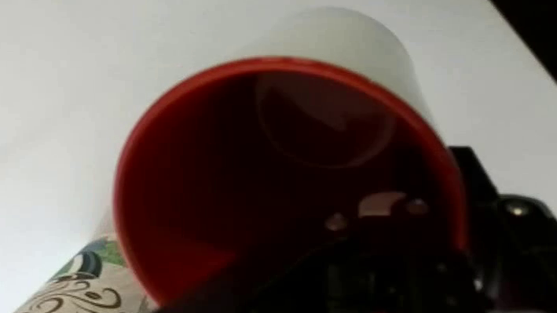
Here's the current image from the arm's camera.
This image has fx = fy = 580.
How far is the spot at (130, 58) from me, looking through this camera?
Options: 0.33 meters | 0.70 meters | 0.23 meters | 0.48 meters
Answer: 0.33 meters
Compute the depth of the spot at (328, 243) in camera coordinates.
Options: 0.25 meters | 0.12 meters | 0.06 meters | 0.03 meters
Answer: 0.12 meters
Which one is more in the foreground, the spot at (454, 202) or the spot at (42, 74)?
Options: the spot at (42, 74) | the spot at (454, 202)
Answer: the spot at (454, 202)
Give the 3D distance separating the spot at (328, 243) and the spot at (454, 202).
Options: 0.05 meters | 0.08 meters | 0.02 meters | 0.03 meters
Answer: 0.03 meters
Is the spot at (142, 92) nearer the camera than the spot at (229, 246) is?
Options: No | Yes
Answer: No
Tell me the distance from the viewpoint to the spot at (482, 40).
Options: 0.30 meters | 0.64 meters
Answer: 0.30 meters
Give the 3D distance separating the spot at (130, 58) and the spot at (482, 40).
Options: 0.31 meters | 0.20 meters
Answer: 0.20 meters
